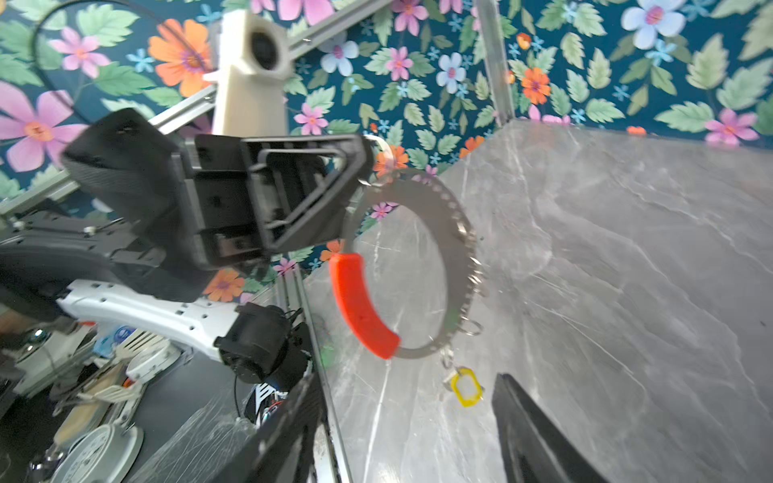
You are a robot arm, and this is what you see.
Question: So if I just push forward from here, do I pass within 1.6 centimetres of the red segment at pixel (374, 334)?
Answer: no

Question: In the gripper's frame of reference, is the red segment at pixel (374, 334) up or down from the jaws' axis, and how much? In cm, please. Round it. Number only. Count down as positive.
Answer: 3

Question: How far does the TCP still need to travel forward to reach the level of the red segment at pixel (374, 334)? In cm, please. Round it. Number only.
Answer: 5

